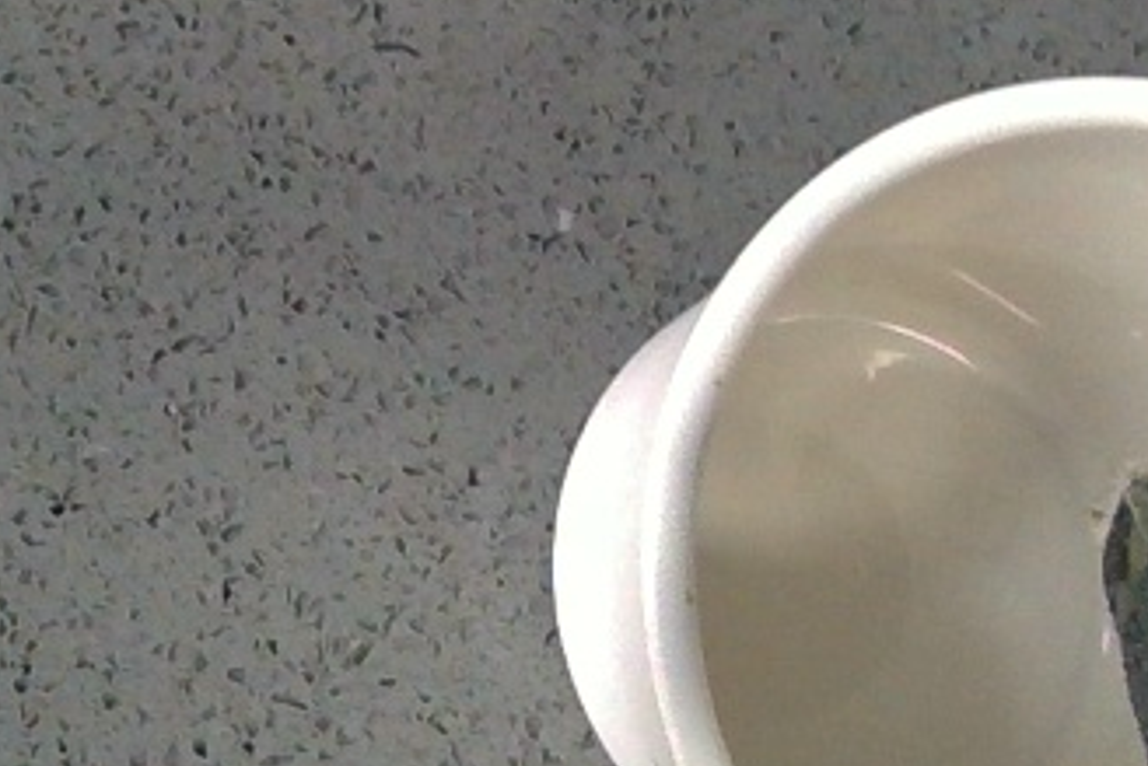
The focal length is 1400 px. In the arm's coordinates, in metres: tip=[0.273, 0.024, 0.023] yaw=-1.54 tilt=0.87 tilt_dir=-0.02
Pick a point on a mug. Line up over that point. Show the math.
Mug: at (967, 715)
Spot straight below the gripper: (401, 611)
Error right in the image ≈ 0.079 m
Error up in the image ≈ -0.012 m
Image right, in the arm's axes = (cos(yaw), sin(yaw)) = (cos(-1.54), sin(-1.54)) = (0.031, -1.000)
Image up, in the arm's axes = (-sin(yaw), cos(yaw)) = (1.000, 0.031)
Move = error right × image right + error up × image up = 0.079 × (0.031, -1.000) + (-0.012) × (1.000, 0.031) = (-0.010, -0.079) m
New position = tip + move = (0.273, 0.024) + (-0.010, -0.079) = (0.263, -0.055) m
Length of the move = √((-0.010)² + (-0.079)²) = 0.080 m
Lined up to begin with (within 0.02 m)? 0.080 ≥ 0.02, so no
